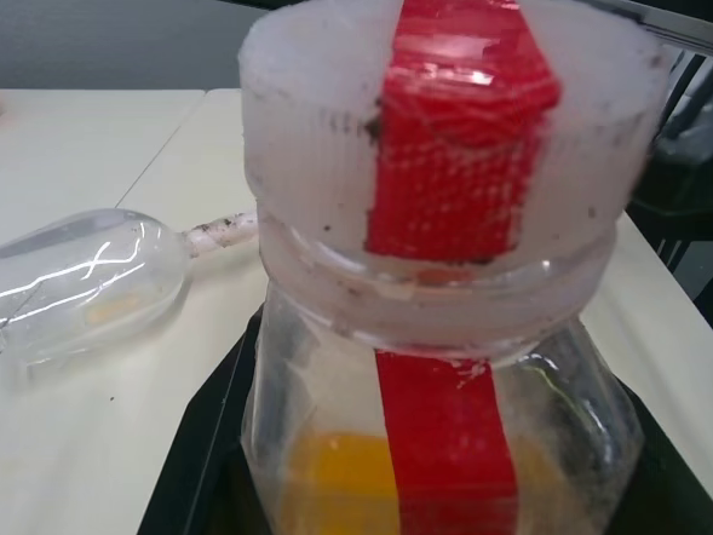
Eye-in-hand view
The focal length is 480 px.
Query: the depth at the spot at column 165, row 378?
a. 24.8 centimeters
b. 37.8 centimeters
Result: a. 24.8 centimeters
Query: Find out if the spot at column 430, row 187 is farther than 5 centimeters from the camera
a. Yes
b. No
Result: a. Yes
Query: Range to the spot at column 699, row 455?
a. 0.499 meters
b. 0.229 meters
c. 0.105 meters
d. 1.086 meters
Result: b. 0.229 meters
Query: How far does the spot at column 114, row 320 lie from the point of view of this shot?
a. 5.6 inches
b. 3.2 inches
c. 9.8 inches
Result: c. 9.8 inches
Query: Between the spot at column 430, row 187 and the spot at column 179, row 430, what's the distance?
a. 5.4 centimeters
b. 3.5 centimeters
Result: a. 5.4 centimeters
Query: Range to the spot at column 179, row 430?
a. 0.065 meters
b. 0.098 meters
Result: a. 0.065 meters
